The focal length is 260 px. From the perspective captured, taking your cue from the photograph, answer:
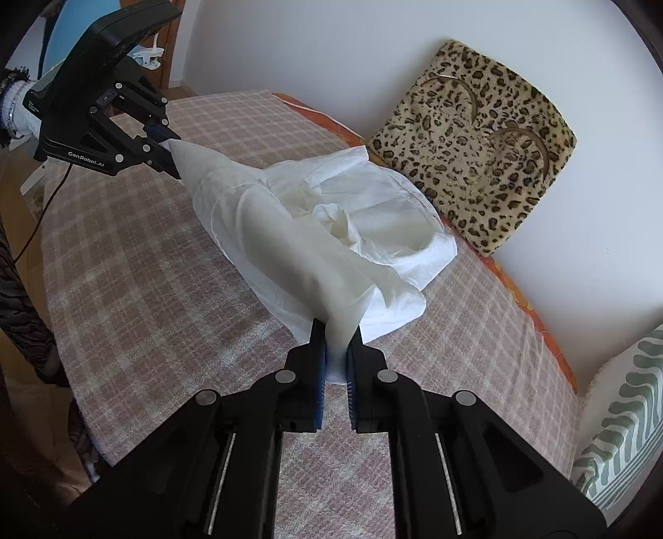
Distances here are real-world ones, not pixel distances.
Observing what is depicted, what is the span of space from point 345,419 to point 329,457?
0.04 meters

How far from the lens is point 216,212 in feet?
0.45

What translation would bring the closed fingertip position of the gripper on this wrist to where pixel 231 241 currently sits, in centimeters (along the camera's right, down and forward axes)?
(-5.8, -4.8, 0.6)

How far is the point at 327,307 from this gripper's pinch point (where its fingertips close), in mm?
35

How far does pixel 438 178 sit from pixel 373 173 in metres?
0.15

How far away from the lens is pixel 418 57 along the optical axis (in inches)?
17.13

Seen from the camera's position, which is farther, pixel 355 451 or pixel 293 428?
pixel 355 451

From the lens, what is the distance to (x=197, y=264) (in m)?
0.21

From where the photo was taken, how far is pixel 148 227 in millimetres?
214

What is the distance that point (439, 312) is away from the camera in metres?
0.30

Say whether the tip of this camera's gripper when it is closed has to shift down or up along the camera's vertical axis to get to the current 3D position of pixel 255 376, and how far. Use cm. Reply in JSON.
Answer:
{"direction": "down", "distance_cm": 5.0}

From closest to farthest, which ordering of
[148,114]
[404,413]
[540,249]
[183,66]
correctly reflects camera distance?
[404,413] < [148,114] < [540,249] < [183,66]

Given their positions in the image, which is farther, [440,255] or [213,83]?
[213,83]

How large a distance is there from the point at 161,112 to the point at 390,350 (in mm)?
305

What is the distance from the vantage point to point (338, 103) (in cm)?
61.8

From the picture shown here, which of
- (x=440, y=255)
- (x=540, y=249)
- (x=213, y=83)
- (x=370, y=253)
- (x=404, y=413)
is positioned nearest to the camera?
(x=404, y=413)

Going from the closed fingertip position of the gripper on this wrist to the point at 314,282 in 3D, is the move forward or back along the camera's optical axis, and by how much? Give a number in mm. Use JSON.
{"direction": "back", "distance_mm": 25}

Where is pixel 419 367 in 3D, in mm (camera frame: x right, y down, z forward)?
(92, 110, 239)

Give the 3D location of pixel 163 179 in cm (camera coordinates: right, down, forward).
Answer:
(-21.2, -10.4, 25.9)

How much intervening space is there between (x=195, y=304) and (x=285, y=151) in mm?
302

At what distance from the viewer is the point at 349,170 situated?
1.309ft

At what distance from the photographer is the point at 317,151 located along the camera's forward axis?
43.2 cm

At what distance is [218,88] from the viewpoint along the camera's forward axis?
0.94m

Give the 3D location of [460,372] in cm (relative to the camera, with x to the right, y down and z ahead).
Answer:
(15.2, 13.1, 25.4)

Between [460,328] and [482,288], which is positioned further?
[482,288]

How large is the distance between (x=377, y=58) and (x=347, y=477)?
78.2 centimetres

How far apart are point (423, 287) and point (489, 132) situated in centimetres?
36.6
